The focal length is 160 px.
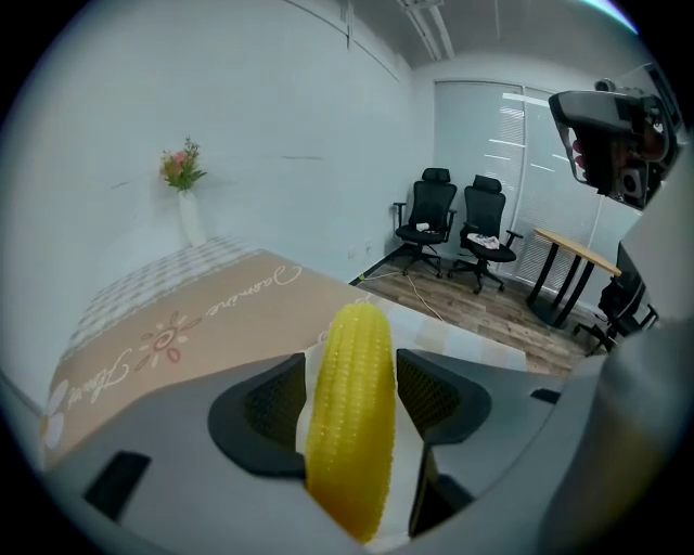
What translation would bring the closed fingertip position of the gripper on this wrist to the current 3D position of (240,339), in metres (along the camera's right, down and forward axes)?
(-0.133, 0.019, 0.056)

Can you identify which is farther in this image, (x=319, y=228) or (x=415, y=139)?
(x=415, y=139)

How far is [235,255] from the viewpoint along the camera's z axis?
38.1 cm

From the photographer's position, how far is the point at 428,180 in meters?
1.681

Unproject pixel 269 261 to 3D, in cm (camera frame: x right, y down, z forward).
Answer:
(-17.1, -3.6, 33.9)

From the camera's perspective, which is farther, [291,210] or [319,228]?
[319,228]

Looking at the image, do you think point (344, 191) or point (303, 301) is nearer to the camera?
point (303, 301)

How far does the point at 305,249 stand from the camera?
0.955 m

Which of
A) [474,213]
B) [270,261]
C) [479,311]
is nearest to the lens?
[270,261]

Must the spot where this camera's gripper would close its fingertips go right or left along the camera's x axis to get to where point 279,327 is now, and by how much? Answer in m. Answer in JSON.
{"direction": "left", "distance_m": 0.089}

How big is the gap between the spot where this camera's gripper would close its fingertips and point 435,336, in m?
0.104

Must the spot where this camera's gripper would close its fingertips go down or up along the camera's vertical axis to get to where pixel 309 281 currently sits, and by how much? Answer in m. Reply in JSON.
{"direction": "up", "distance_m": 0.048}

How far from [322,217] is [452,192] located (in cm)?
158.1

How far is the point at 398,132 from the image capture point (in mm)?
1294

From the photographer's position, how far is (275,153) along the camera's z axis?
24.05 inches

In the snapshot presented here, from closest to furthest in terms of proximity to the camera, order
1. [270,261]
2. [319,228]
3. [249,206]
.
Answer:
[270,261], [249,206], [319,228]

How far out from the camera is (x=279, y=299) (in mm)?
228

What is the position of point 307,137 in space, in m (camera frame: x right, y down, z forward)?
(-0.208, -0.737, 0.688)

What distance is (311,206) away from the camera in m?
0.880

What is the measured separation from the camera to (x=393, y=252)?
1.993 metres

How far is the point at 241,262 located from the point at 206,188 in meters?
0.431

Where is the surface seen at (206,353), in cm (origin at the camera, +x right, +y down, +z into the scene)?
(-16.1, 8.7, 14.4)

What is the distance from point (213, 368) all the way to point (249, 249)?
0.349 metres

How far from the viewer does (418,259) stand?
180.3 centimetres

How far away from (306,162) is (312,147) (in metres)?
0.095

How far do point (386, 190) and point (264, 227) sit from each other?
1.237m

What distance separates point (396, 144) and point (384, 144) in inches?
9.95
